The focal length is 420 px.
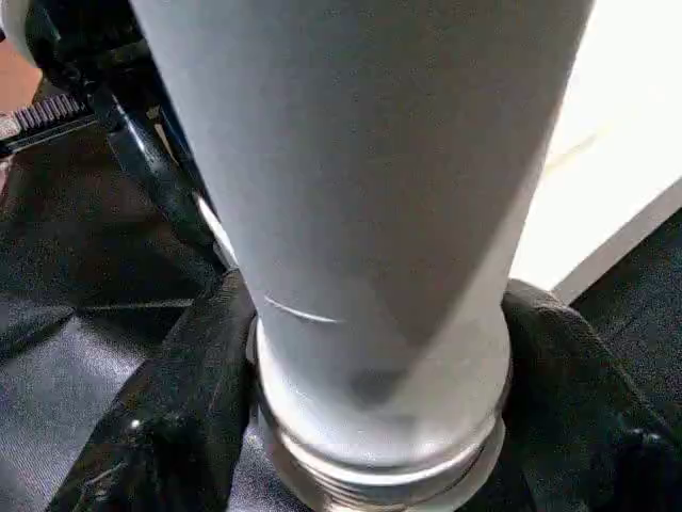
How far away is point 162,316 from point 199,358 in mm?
114

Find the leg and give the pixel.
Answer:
[373, 213]

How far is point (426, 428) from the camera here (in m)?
0.076

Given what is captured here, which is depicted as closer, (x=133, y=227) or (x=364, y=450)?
(x=364, y=450)

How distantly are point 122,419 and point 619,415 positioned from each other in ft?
0.234

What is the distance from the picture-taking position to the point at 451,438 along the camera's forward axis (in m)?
0.078

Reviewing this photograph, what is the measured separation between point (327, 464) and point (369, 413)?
0.048 feet

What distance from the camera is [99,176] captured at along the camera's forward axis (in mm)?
242

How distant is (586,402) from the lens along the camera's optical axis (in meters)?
0.064

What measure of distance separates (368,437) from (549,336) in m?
0.037

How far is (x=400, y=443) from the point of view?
0.076 meters

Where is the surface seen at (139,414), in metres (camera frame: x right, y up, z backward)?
(-0.028, -0.022, -0.060)

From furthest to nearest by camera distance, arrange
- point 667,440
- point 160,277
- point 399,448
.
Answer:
1. point 160,277
2. point 399,448
3. point 667,440

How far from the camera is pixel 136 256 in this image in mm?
197

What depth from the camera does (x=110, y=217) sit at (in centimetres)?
21.8

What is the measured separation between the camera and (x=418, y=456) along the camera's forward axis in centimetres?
7.7

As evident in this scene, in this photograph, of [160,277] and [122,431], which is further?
[160,277]

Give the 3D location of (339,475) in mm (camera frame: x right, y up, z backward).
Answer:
(1, -41, -78)
